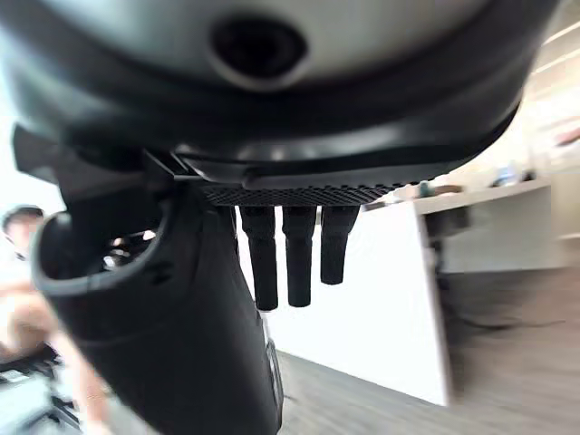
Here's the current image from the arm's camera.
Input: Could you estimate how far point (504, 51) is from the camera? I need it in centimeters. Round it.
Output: Its depth is about 4 cm.
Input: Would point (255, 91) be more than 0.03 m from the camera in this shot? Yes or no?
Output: Yes.
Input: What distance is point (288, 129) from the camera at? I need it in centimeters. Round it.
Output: The depth is 5 cm.
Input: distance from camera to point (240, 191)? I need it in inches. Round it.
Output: It's 3 in away.
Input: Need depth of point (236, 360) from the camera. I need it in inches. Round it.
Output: Estimated at 3 in.
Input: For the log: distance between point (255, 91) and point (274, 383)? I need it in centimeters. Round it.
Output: roughly 9 cm
